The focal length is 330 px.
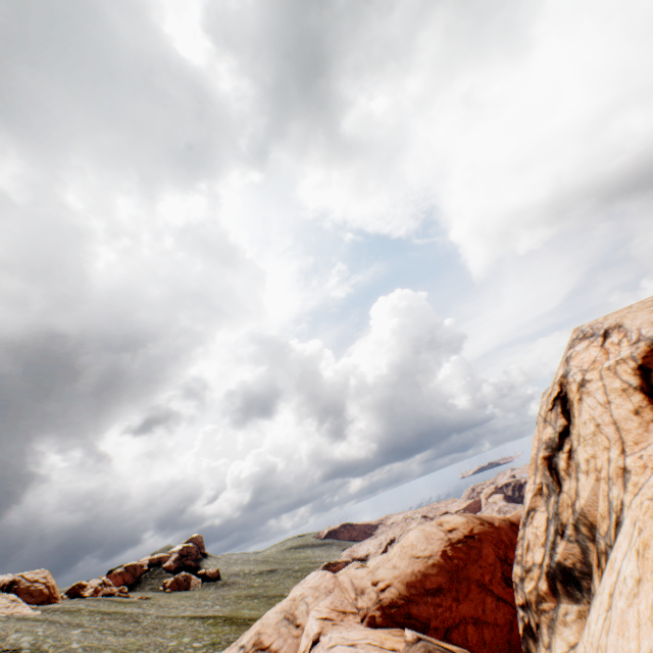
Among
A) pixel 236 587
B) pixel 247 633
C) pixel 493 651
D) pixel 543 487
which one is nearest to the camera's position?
pixel 543 487

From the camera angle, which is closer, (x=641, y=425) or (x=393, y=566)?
(x=641, y=425)

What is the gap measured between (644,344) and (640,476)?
12.2ft

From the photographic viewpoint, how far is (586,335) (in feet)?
41.5

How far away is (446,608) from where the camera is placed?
16219 millimetres

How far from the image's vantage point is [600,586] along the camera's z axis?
359 inches

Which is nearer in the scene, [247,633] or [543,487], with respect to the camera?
[543,487]

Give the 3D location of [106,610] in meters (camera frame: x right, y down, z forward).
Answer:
(-36.07, 46.62, 53.56)

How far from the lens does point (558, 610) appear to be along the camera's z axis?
1088 cm

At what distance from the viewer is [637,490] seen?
844 centimetres

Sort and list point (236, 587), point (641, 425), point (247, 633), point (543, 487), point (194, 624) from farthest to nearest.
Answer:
point (236, 587) > point (194, 624) > point (247, 633) > point (543, 487) > point (641, 425)

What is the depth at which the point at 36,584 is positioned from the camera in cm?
5672

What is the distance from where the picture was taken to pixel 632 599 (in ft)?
24.0

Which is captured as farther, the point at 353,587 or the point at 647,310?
the point at 353,587

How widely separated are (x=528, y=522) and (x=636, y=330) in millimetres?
8721

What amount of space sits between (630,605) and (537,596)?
18.1 feet

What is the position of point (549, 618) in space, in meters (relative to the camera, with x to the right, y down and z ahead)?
(7.50, 9.83, 10.98)

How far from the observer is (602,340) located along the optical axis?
11.5m

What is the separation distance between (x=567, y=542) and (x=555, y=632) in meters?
2.83

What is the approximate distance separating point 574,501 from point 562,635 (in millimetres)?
4091

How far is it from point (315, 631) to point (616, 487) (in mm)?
14919

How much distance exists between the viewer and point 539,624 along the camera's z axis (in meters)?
11.3

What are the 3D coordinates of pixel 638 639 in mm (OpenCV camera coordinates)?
(6355, 6375, 6656)
